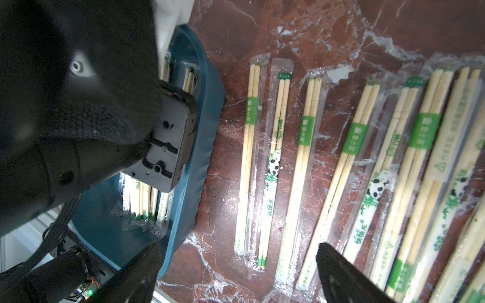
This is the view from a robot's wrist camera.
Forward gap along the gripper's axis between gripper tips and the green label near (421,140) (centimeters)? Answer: approx. 6.6 centimeters
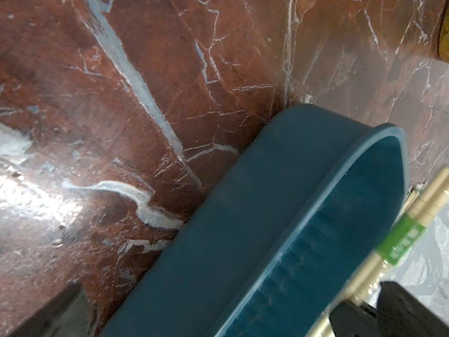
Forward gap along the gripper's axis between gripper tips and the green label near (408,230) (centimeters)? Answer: approx. 5.6 centimeters
